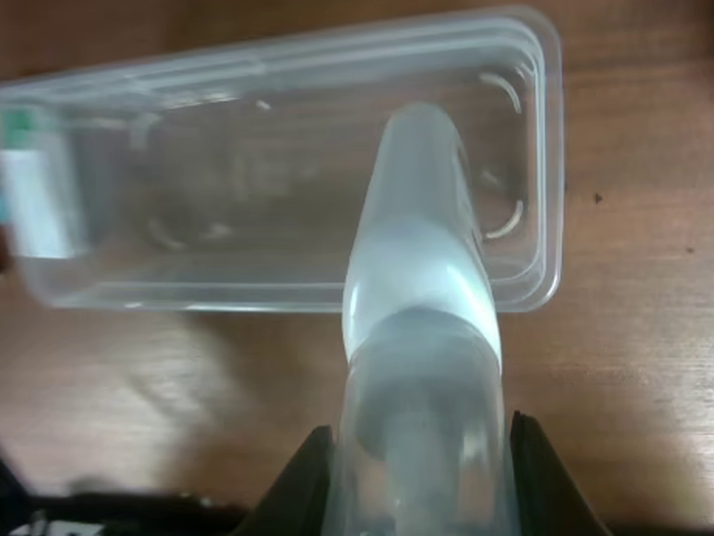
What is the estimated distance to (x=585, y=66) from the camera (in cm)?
28.6

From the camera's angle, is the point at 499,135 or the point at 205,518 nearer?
the point at 499,135

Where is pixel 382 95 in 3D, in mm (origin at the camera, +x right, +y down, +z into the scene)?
(18, -113, 330)

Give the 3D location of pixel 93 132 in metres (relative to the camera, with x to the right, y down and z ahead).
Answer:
(-0.209, -0.108, 0.416)

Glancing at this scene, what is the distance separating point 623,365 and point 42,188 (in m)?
0.452

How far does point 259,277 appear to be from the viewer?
40.1 centimetres

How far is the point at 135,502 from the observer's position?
0.526m

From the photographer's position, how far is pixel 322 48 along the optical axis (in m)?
0.335

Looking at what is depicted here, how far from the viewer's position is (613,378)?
33.0 cm

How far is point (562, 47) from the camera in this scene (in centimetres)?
28.7

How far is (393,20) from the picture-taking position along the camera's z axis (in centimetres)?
31.6

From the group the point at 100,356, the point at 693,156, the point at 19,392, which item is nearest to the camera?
the point at 693,156

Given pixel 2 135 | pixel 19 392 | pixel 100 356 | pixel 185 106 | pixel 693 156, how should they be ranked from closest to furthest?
pixel 693 156
pixel 185 106
pixel 2 135
pixel 100 356
pixel 19 392

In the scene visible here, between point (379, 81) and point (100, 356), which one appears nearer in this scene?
point (379, 81)

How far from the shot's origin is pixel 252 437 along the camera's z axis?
0.451 metres

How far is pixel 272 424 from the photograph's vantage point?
1.440 ft

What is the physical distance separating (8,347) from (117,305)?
6.13 inches

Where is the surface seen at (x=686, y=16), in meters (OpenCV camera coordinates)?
(0.182, -0.139, 0.262)

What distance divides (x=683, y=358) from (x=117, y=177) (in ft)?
1.444

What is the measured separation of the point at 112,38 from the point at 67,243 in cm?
16.9

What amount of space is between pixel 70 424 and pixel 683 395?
1.803ft

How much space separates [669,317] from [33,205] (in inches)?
18.89

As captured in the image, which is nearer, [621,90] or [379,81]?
[621,90]
